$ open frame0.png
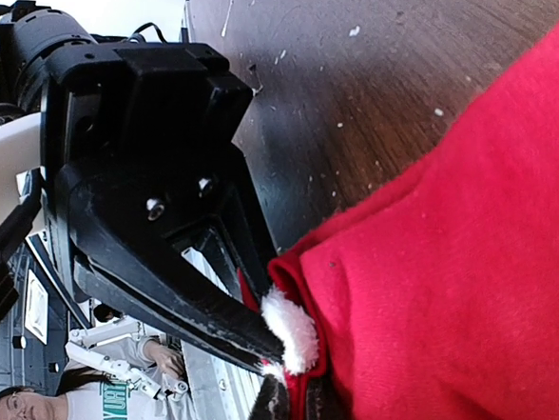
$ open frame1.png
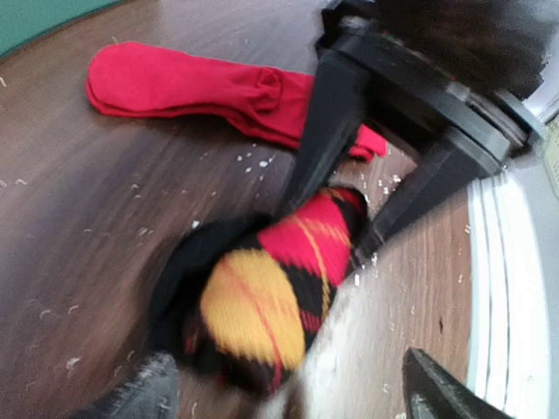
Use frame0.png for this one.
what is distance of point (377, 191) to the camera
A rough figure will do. approximately 71mm
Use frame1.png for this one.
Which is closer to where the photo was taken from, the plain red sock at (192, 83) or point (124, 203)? point (124, 203)
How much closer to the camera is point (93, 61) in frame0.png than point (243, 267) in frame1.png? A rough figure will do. 22mm
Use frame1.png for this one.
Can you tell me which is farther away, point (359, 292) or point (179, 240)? point (359, 292)
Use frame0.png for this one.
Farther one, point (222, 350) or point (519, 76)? point (222, 350)
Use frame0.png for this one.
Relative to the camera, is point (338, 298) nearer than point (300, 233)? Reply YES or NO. YES
